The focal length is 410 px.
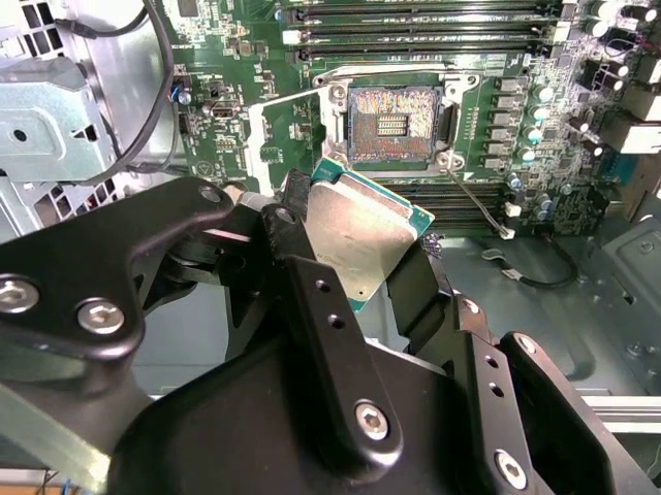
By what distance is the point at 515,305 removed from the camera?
265 mm

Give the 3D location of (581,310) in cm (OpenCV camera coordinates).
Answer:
(16.1, 4.2, 25.8)

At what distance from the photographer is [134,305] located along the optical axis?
6.8cm

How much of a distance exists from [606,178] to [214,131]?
276mm

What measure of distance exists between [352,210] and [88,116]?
0.459 feet

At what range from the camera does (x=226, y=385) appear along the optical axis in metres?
0.066

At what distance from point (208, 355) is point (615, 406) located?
8.29 inches

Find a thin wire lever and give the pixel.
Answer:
(477, 202)

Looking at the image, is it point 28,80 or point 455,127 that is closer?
point 28,80

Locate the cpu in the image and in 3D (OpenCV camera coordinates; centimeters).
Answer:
(362,232), at (1.2, -0.5, 14.5)

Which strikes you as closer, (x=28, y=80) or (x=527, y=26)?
(x=28, y=80)

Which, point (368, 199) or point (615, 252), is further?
point (615, 252)

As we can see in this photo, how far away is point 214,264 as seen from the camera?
11.2 cm

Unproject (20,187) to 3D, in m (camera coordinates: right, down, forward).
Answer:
(-0.165, -0.031, 0.216)

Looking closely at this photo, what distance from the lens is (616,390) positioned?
210 mm

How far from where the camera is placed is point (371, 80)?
9.89 inches

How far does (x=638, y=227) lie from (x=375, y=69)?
0.629 feet

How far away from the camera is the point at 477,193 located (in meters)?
0.295

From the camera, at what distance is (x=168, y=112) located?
0.279 meters
